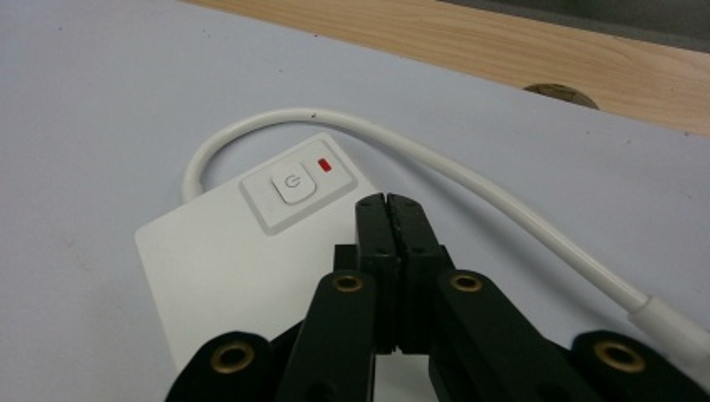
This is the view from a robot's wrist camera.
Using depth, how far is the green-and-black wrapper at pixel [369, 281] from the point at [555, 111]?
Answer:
No green-and-black wrapper in view, so I can't say.
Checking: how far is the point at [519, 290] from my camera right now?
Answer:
13.4 cm
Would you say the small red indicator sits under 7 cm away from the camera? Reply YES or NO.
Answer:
NO
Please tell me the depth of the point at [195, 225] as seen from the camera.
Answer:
13.2 cm
